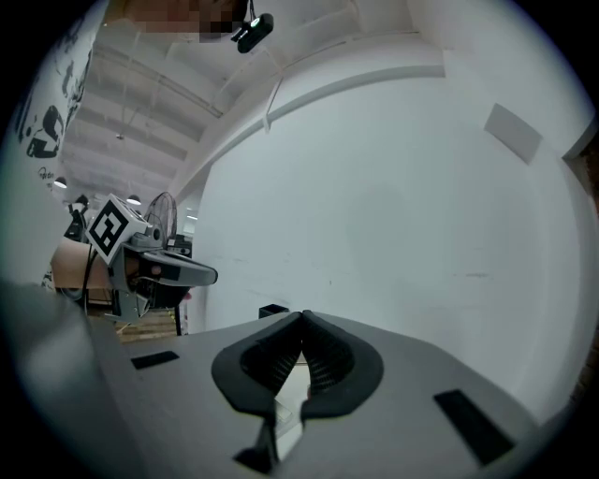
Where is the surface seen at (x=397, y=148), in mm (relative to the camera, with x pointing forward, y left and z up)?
(444, -384, 369)

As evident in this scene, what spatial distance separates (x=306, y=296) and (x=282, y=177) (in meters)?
0.620

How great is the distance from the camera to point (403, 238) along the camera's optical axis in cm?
39.8

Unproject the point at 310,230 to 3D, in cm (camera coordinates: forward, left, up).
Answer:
(58.9, -3.7, 4.0)

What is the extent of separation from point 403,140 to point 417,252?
0.451m

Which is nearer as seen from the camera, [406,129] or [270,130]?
[406,129]

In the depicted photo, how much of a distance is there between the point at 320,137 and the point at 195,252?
151.8 centimetres

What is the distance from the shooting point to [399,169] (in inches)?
17.08

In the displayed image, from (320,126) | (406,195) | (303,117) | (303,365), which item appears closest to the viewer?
(303,365)

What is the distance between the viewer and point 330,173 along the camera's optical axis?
584mm

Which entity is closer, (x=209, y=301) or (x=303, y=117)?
(x=303, y=117)

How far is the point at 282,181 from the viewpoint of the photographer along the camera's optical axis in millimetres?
735

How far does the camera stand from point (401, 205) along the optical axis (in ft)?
1.363

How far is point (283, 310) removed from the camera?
1.851ft

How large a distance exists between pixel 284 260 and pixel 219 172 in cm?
132.1

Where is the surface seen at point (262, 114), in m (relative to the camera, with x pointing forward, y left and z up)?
(0.951, 0.332, 1.073)

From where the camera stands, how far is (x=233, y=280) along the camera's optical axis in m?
0.819

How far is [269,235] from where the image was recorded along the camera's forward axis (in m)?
0.712

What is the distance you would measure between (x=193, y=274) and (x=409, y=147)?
0.748m

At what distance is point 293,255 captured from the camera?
0.611m

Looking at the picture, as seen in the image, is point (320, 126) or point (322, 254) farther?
point (320, 126)

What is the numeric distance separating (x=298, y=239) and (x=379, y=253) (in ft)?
1.084

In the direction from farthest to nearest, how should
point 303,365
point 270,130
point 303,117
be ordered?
point 270,130
point 303,117
point 303,365
